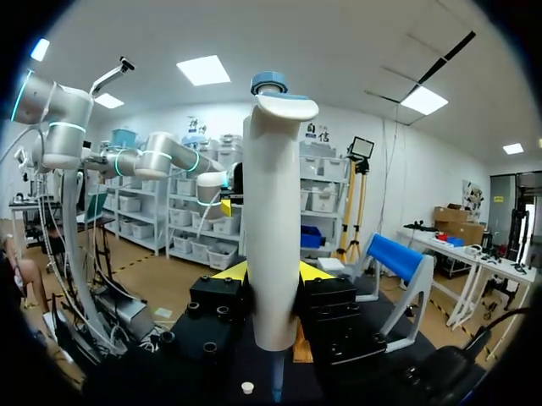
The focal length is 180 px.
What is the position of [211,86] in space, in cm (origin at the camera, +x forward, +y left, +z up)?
(222.7, 96.9, 169.4)

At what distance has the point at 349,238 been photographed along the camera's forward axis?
8.049 ft

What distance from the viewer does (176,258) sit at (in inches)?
89.96

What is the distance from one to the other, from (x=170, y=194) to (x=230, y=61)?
1934 millimetres

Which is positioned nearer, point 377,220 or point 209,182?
point 209,182

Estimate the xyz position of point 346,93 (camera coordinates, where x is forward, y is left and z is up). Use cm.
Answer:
(207.2, -101.9, 147.4)

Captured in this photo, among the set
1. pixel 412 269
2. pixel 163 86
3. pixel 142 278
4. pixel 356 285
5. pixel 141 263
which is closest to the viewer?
pixel 412 269

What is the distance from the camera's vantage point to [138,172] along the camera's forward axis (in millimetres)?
523

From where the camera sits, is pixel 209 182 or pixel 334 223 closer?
pixel 209 182

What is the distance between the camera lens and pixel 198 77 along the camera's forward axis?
6.230 feet

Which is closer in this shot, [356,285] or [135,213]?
[356,285]

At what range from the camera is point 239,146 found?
85.80 inches

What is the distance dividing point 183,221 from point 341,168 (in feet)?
7.02

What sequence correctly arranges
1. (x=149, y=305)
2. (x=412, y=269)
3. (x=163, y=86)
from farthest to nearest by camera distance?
(x=163, y=86) → (x=149, y=305) → (x=412, y=269)

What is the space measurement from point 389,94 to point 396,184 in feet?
4.79

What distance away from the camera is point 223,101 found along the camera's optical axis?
2692mm

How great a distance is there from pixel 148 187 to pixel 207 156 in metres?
1.11

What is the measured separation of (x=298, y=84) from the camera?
207.8cm

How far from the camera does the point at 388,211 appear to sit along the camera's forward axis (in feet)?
8.12

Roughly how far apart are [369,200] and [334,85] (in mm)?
1763

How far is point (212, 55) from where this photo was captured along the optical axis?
1.49 metres

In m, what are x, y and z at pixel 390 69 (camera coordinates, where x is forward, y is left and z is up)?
(1.285, -1.295, 1.427)

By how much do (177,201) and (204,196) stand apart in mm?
2574
